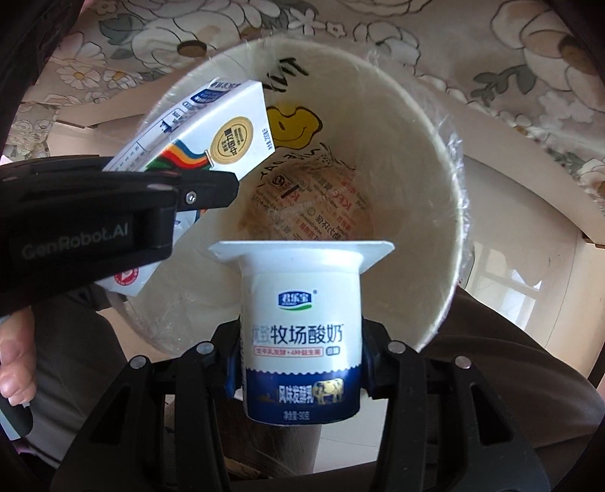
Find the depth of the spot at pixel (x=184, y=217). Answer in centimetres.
~10.9cm

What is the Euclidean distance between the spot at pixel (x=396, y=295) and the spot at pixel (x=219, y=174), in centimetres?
~13.8cm

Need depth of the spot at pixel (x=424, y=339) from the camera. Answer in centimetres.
~10.3cm

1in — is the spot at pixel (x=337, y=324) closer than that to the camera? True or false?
false

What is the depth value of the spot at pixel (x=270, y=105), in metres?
~0.185m

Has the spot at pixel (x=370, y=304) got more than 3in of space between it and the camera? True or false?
true

